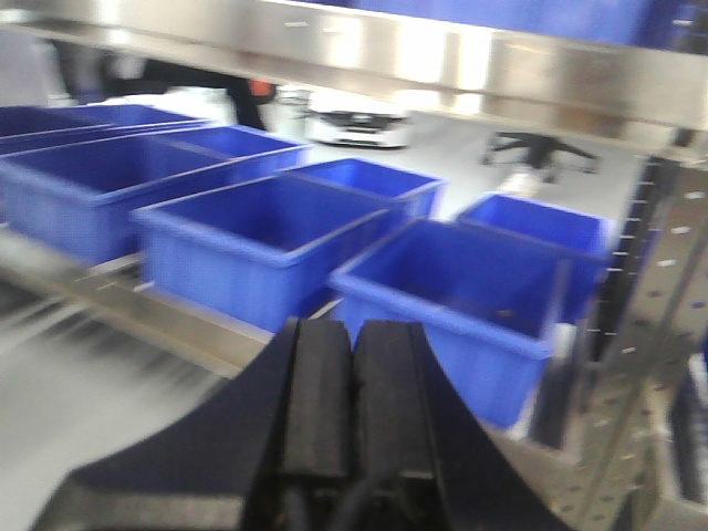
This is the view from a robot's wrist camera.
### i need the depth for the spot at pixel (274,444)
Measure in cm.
7.7

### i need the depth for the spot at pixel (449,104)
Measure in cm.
65.5

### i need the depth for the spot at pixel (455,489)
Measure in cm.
6.9

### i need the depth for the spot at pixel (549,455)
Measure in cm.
82.6

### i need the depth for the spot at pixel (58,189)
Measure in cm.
115.3

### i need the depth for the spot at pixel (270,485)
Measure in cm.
7.3

